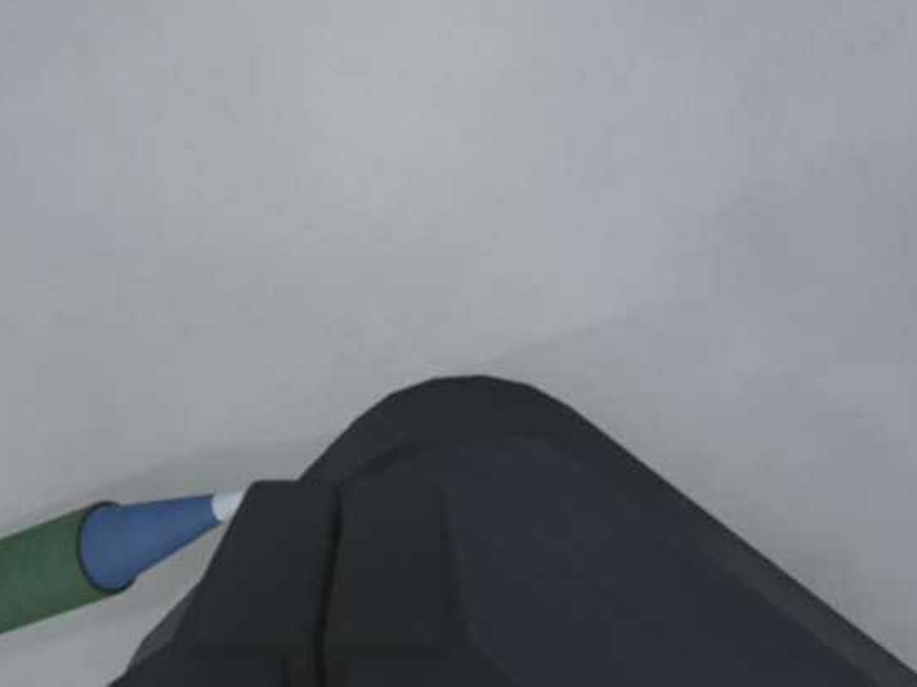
How far past the fingertips, in the pointing direction, is the marker at column 41, row 571? Reply in plain English.
Answer: 16 mm.
from the fingertips, is the spot at column 696, row 76 under 200 mm away
(yes/no)
Answer: yes
what's the side-to-side gap from the fingers to the marker at column 41, row 571
Reply in plain English.
Answer: It's 50 mm to the left.
